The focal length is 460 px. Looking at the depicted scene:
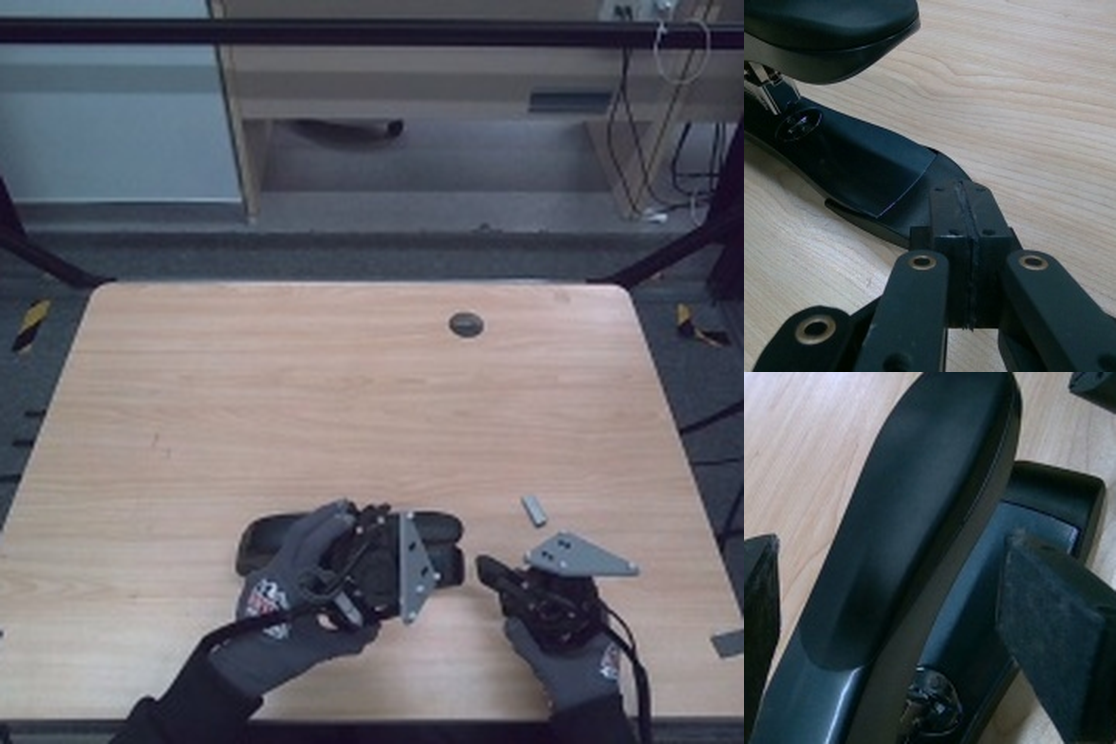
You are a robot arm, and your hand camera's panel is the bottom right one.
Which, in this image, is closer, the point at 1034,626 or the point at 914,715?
the point at 1034,626

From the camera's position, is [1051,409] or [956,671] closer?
[956,671]

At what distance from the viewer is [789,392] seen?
0.306 meters

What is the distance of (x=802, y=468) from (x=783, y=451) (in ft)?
0.084

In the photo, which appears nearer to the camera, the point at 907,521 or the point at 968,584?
the point at 907,521

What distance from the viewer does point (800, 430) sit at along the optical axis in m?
0.289

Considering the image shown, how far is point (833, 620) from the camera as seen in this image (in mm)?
117

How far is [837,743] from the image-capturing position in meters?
0.110

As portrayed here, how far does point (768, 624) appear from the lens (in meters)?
0.089

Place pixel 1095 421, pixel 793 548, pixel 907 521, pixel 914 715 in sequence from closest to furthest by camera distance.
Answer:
pixel 907 521 → pixel 914 715 → pixel 1095 421 → pixel 793 548

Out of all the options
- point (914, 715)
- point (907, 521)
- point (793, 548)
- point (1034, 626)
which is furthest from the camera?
point (793, 548)

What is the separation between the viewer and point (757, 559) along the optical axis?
0.284 ft

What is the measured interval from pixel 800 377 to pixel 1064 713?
0.962ft

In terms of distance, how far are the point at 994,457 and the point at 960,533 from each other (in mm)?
22

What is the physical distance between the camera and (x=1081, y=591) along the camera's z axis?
0.266ft

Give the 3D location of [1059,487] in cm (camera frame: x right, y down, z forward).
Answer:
(5.0, -2.8, 19.3)

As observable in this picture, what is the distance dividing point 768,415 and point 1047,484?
20.9 centimetres

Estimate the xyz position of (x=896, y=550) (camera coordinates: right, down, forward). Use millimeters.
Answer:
(-9, -2, 115)

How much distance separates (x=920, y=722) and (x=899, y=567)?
0.087 m

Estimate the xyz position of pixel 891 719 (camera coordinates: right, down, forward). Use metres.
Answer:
(-0.011, 0.044, 0.126)

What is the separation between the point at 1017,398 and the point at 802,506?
0.565 feet

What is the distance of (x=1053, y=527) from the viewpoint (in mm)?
185

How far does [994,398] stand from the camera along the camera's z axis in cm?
11.9
